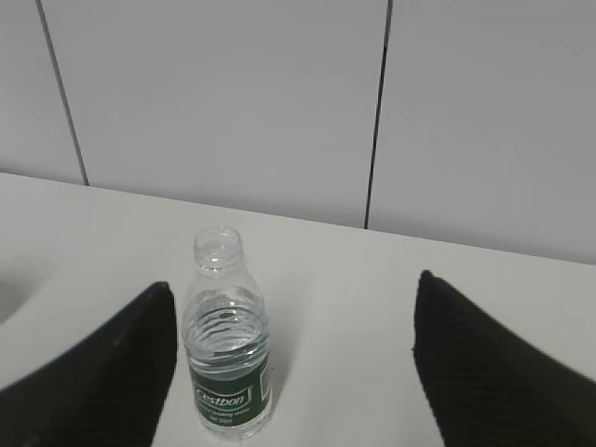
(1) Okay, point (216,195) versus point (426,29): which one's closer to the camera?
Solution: Point (426,29)
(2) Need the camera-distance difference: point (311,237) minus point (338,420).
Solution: 196mm
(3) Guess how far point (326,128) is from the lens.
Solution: 530mm
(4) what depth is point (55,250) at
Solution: 530mm
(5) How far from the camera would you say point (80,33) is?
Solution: 537mm
